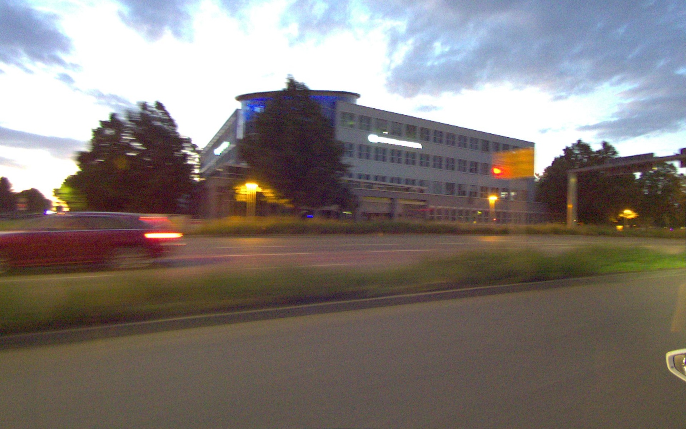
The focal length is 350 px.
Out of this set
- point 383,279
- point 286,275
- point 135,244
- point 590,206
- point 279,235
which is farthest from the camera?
point 590,206

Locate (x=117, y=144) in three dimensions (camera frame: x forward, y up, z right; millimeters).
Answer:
(32975, 6536, -21445)

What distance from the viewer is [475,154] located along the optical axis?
5639 centimetres

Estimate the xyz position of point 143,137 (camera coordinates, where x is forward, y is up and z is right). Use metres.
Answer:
(33.04, 7.23, -18.95)

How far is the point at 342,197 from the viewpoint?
31155 millimetres

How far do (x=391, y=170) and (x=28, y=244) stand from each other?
140 feet

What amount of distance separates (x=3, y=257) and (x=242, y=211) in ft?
117

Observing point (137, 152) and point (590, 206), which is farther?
point (590, 206)

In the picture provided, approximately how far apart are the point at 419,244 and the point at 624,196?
1741 inches

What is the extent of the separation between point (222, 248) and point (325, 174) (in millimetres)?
17626

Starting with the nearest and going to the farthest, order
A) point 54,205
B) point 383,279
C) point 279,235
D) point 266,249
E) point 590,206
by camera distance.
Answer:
point 383,279
point 266,249
point 279,235
point 54,205
point 590,206

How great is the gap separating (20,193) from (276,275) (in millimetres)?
63560

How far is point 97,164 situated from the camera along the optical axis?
1344 inches

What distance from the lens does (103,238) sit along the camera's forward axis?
28.4ft

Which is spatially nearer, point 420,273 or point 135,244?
point 420,273

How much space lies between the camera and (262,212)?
117 ft

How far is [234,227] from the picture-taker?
2219 centimetres

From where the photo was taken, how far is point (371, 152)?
153 ft

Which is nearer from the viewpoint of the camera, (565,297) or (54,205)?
(565,297)

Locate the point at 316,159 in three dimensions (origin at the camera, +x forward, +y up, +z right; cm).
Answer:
(2852, 444, -235)

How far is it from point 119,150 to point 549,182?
215 ft

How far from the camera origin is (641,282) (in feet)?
27.6

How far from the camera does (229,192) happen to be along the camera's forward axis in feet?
111
